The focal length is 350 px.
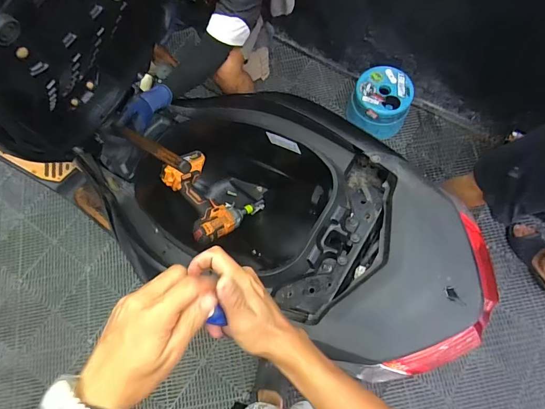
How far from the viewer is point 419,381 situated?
123.4cm

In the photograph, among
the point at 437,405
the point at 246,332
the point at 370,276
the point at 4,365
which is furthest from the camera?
the point at 4,365

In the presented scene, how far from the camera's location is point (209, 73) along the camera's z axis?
3.371ft

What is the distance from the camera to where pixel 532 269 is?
129.2cm

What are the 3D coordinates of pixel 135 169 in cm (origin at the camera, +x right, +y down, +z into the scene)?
(-33.7, -8.5, 87.2)

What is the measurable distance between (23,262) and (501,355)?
1.86m

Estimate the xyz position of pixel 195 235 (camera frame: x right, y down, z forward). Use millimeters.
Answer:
(-183, 74, 843)

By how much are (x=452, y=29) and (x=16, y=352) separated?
6.823 feet

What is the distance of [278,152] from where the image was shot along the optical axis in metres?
1.01

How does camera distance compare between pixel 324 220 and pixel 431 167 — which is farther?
pixel 431 167

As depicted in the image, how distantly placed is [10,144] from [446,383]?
1416 millimetres

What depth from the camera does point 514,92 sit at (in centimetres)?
120.5

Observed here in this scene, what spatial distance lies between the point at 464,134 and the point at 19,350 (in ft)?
6.53

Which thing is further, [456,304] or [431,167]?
[431,167]

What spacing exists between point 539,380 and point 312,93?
1.42 metres

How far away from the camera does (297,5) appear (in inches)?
59.85

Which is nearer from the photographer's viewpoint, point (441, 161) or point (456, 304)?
point (456, 304)

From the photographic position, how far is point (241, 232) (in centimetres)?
92.0

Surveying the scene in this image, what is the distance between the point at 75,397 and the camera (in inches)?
11.09

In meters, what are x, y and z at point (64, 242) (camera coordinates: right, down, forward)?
(-0.853, 0.155, 1.455)

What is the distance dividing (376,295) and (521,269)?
1093 millimetres

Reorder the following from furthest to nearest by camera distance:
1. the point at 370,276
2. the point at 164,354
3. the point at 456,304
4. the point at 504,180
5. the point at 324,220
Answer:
the point at 504,180 > the point at 324,220 > the point at 370,276 > the point at 456,304 > the point at 164,354

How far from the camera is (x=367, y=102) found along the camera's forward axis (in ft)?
4.52
